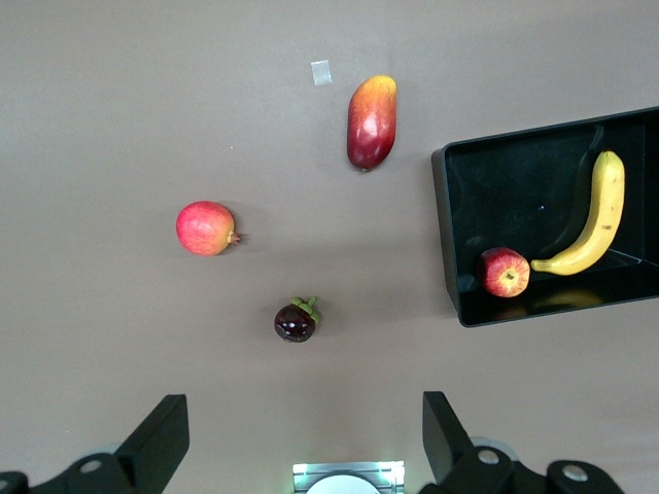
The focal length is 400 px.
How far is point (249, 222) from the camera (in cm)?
59.6
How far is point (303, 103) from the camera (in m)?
0.55
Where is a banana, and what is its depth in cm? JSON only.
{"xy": [589, 247], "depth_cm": 56.5}
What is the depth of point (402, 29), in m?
0.53
